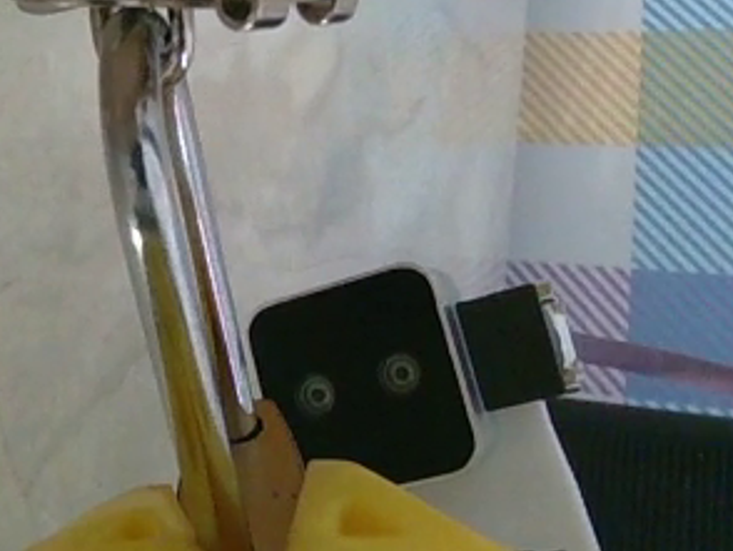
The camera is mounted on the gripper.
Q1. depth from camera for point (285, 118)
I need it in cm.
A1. Point (285, 118) sits about 29.3 centimeters away.

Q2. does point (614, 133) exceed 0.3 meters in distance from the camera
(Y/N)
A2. Y

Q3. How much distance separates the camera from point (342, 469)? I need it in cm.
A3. I'd say 9.0 centimeters.

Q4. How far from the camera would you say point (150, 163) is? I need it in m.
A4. Around 0.081 meters.

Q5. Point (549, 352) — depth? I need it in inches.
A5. About 7.8 inches.

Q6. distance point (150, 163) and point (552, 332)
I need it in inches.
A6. Looks like 5.1 inches.

